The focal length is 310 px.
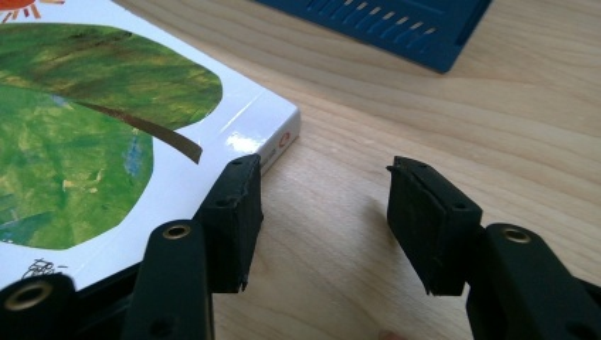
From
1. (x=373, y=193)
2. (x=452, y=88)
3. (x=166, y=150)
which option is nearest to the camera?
(x=166, y=150)

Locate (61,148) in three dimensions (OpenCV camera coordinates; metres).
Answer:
(-0.083, -0.008, 0.106)

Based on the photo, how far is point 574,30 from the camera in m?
0.16

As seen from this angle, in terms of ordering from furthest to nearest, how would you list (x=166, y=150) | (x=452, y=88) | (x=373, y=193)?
1. (x=452, y=88)
2. (x=373, y=193)
3. (x=166, y=150)

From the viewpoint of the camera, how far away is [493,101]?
0.452 feet

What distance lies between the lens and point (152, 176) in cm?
9.0

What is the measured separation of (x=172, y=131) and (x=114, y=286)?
0.175ft

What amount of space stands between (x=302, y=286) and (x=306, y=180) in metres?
0.04

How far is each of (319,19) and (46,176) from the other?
13.2cm

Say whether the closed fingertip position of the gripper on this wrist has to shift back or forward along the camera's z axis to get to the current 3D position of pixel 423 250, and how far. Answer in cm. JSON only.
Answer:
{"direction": "back", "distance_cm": 3.3}

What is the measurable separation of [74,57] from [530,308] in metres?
0.17

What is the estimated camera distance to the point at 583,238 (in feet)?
0.36

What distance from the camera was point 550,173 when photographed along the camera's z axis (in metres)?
0.12

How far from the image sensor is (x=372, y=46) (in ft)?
0.49

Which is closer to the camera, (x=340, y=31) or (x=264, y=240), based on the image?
(x=264, y=240)

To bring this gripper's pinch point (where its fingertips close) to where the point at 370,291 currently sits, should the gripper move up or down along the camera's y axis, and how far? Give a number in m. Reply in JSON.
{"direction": "down", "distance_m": 0.031}

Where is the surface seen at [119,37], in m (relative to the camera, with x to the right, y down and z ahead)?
(-0.079, -0.058, 0.134)

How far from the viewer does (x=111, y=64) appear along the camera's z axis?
126 millimetres

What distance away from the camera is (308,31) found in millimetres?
155

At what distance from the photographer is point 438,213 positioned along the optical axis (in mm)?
72

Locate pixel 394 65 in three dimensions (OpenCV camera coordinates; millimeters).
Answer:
(45, -50, 146)

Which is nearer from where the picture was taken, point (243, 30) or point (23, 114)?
point (23, 114)

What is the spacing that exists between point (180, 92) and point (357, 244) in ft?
0.28

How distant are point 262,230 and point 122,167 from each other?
0.05m

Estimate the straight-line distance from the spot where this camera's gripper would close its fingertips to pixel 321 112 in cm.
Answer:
3.9

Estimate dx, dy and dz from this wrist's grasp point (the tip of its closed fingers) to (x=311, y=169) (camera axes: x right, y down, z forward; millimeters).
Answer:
(-4, -9, 8)

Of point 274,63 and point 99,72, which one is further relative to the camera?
point 274,63
